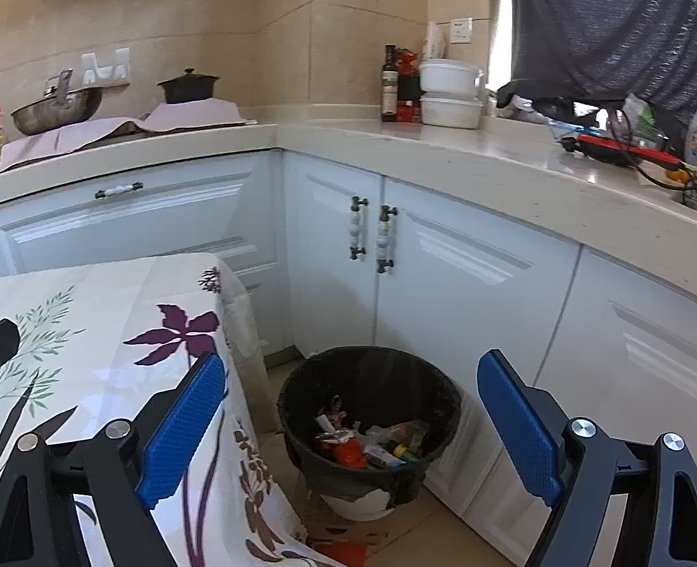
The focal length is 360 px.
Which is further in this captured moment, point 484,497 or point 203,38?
point 203,38

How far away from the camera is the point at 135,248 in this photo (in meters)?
0.745

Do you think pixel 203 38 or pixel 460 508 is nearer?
pixel 460 508

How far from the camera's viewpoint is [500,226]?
1.337ft

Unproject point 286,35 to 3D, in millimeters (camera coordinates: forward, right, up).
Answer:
(914, -200, 777)

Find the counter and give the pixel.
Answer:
(409,136)

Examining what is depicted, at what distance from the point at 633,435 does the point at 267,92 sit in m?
1.337

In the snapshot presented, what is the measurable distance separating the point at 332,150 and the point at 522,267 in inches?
16.02

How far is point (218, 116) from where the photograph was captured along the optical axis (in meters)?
0.831

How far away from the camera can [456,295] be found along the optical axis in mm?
508

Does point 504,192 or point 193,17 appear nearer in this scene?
point 504,192

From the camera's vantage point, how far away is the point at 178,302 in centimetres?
41.4

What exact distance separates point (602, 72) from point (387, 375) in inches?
35.36

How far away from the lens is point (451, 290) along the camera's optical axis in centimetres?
51.2

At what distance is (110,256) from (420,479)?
79.7 centimetres

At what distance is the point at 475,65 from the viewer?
816 mm

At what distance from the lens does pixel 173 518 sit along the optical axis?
0.177m

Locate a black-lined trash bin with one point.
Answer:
[371,408]

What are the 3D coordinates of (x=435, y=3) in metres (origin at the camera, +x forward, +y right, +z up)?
(0.911, 0.297, 0.947)
